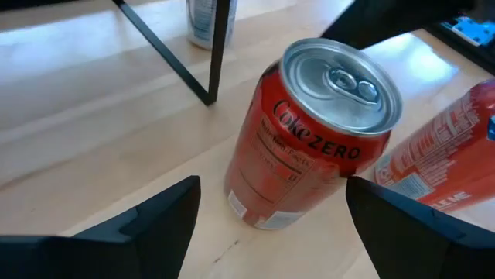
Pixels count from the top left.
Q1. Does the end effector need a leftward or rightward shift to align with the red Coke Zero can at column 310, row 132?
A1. Right

